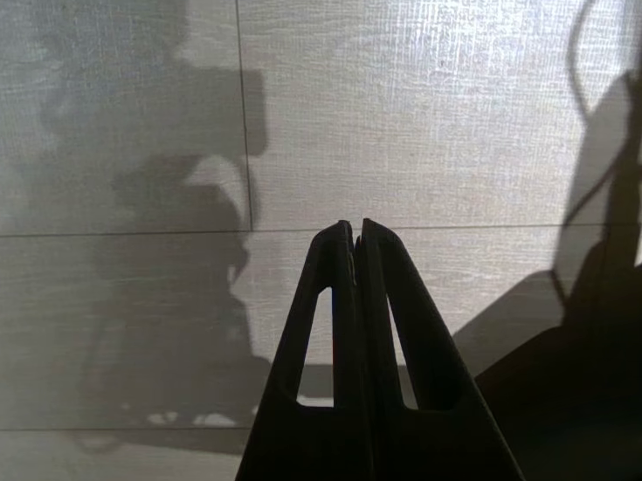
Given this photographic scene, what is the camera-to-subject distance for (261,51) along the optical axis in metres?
0.40

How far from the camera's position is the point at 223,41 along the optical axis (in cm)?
39.8

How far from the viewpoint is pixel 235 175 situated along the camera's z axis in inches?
17.02

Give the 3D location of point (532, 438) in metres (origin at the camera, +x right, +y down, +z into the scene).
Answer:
(0.197, 0.184, 0.526)

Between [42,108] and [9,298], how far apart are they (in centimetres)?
16.8

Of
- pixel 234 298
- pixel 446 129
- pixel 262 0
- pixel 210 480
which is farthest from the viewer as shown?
pixel 210 480

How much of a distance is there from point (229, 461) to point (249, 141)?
311 mm

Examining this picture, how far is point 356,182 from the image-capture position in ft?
1.43

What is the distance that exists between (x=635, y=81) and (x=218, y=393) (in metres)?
0.41

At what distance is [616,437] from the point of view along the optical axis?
20.63 inches

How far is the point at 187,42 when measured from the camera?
0.40 metres

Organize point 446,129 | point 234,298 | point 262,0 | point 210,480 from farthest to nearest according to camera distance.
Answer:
point 210,480, point 234,298, point 446,129, point 262,0

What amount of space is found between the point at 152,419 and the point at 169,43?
332 mm

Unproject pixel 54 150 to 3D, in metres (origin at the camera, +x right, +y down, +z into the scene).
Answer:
(-0.201, -0.068, 0.425)

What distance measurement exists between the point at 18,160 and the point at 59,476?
0.32 metres

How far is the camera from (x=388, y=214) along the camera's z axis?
0.45 metres

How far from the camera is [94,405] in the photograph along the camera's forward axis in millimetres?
514

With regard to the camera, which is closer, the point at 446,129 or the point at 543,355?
the point at 446,129

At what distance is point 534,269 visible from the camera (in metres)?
0.46

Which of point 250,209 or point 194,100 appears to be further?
point 250,209

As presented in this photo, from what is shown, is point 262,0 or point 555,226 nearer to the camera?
point 262,0

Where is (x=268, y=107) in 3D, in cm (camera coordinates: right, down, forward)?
(-3.8, -9.6, 41.4)

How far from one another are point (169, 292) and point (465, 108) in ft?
0.90
